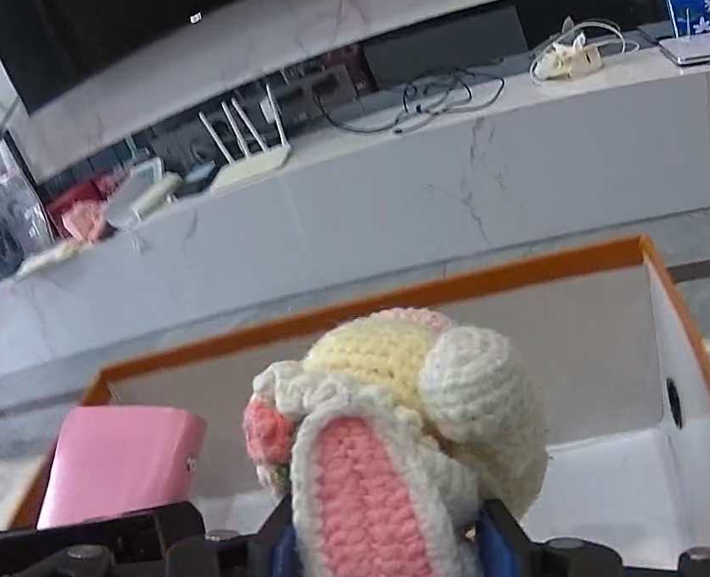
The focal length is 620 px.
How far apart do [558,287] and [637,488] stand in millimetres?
108

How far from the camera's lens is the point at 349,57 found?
4.820 feet

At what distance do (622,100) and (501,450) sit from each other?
1184mm

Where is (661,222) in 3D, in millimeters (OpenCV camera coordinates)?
(639, -152, 1221)

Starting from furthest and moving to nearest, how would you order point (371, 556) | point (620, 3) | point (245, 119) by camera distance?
1. point (245, 119)
2. point (620, 3)
3. point (371, 556)

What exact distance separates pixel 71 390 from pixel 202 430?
1.62 m

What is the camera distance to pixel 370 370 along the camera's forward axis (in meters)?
0.14

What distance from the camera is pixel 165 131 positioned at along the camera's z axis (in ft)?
5.40

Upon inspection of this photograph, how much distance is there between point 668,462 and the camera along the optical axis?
0.28 metres

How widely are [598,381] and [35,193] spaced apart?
1.93 metres

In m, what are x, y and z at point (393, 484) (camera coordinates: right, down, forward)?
(0.007, 0.036, 0.112)

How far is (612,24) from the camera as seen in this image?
1299 millimetres

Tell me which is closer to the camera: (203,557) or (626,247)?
(203,557)

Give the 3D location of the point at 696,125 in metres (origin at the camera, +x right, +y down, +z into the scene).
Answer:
(0.672, -0.345, 1.110)

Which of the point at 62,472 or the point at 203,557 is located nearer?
the point at 203,557

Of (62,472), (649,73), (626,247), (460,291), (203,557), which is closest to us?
(203,557)

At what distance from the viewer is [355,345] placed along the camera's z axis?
0.15 meters

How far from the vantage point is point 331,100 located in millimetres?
1485

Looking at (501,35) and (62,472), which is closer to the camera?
(62,472)

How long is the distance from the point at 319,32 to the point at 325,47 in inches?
1.62

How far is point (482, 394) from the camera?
127 mm

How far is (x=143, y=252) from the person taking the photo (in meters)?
1.55

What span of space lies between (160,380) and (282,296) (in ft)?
3.97
